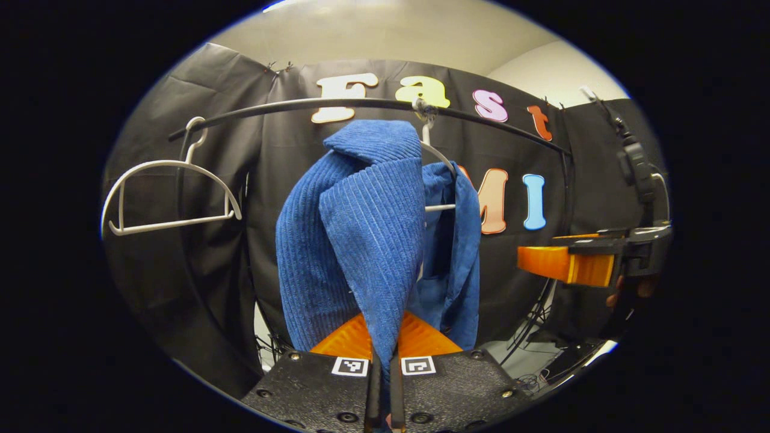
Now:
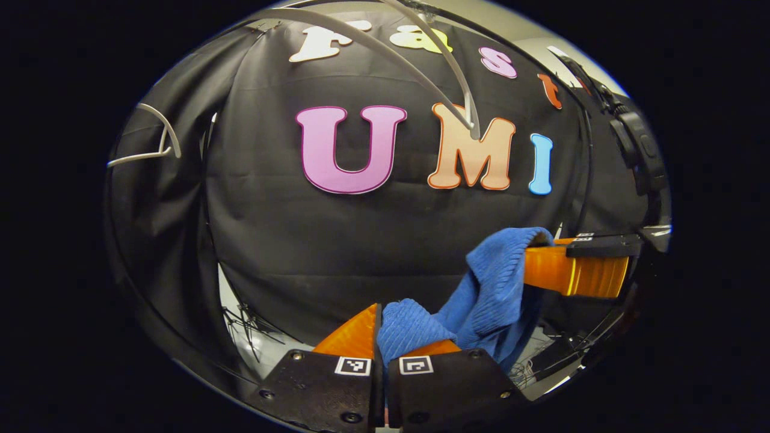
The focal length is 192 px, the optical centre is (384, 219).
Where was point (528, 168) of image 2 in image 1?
[522, 208]
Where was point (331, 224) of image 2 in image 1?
hidden
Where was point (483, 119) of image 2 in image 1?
[479, 171]
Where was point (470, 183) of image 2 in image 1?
hidden
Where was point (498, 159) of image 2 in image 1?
[494, 206]
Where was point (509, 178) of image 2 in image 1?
[505, 221]
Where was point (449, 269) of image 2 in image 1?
hidden
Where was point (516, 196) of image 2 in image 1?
[513, 236]
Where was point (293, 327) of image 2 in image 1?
hidden
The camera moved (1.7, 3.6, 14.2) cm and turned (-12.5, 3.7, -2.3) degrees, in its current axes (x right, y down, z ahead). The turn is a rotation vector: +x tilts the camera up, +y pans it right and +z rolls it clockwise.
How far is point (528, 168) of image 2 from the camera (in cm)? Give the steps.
Same point in image 1: (522, 208)
Lens distortion: too large to triangulate
Depth by eye ≈ 54.8 cm
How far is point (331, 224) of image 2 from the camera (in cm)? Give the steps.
Same point in image 1: hidden, so can't triangulate
Depth by eye ≈ 54.1 cm
